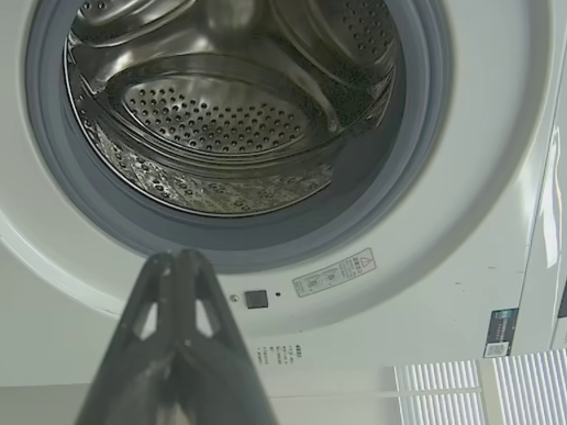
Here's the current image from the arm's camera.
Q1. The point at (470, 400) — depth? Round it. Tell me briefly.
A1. The point at (470, 400) has a depth from the camera of 82 inches.

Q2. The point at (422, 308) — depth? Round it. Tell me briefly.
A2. The point at (422, 308) has a depth from the camera of 22 inches.

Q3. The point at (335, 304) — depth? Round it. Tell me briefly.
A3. The point at (335, 304) has a depth from the camera of 22 inches.

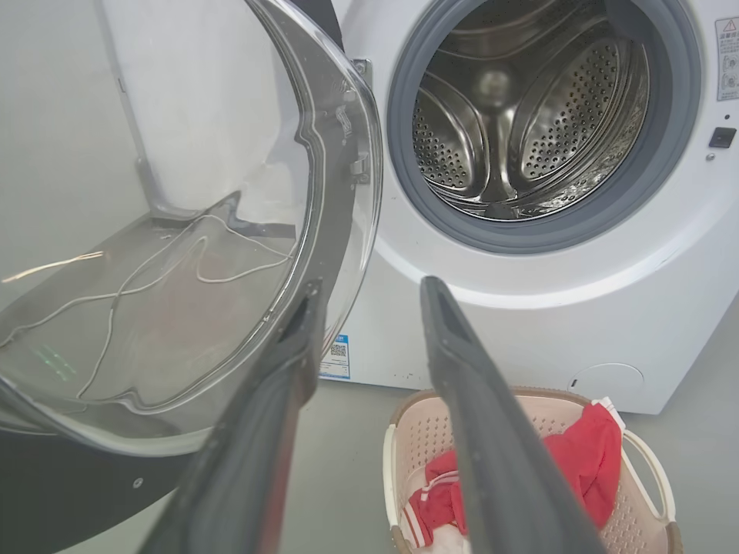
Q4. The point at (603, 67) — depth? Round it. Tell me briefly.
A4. The point at (603, 67) has a depth from the camera of 27 inches.

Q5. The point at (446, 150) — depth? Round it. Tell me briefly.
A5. The point at (446, 150) has a depth from the camera of 32 inches.

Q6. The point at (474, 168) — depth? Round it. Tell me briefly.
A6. The point at (474, 168) has a depth from the camera of 32 inches.

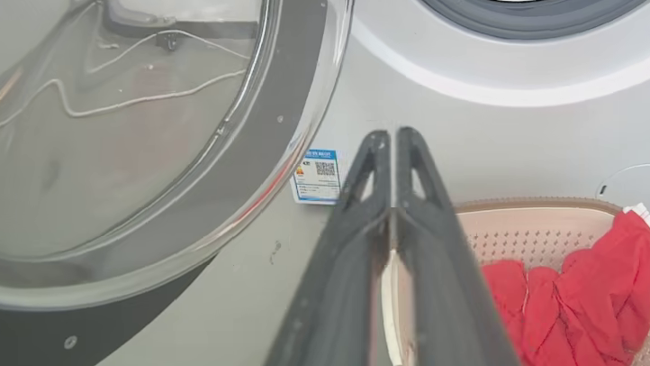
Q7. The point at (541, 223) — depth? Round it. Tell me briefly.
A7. The point at (541, 223) has a depth from the camera of 20 inches.

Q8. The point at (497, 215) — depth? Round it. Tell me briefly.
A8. The point at (497, 215) has a depth from the camera of 20 inches.

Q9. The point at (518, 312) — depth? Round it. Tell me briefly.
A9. The point at (518, 312) has a depth from the camera of 20 inches.

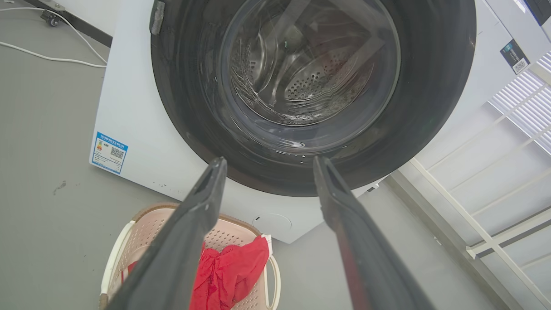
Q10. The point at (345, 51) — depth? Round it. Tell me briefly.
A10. The point at (345, 51) has a depth from the camera of 16 inches.

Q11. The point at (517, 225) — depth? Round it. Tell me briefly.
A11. The point at (517, 225) has a depth from the camera of 59 inches.

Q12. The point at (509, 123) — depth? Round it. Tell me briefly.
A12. The point at (509, 123) has a depth from the camera of 57 inches.

